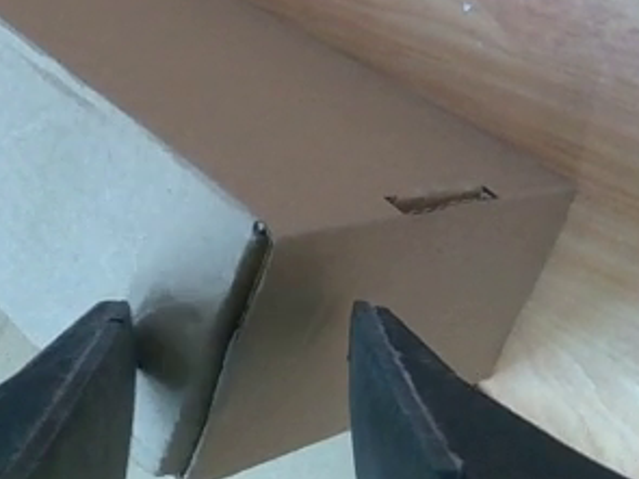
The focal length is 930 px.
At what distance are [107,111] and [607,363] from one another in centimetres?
11.5

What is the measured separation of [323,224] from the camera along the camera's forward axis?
5.33 inches

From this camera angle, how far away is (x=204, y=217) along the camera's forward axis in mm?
134

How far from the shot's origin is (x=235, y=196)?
0.436 feet

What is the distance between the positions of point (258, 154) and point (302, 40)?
0.09 m

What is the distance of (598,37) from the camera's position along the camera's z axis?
188mm

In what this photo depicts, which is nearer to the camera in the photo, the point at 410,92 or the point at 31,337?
the point at 31,337

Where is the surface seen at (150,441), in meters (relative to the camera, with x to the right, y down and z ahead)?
(-0.027, 0.032, 0.146)

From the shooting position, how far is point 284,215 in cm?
13.3

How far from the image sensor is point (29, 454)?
84mm

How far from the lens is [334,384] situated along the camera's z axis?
16.3 centimetres

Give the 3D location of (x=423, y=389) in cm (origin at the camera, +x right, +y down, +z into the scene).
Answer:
(1.1, 1.6, 10.4)

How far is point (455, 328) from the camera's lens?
0.19m

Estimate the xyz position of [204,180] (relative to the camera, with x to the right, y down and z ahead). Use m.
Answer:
(-0.017, -0.009, 0.135)

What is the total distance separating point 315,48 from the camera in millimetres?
225

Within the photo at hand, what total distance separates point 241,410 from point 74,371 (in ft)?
0.14

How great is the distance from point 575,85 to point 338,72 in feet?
0.17

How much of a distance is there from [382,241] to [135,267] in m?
0.04

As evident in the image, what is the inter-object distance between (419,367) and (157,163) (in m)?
0.05
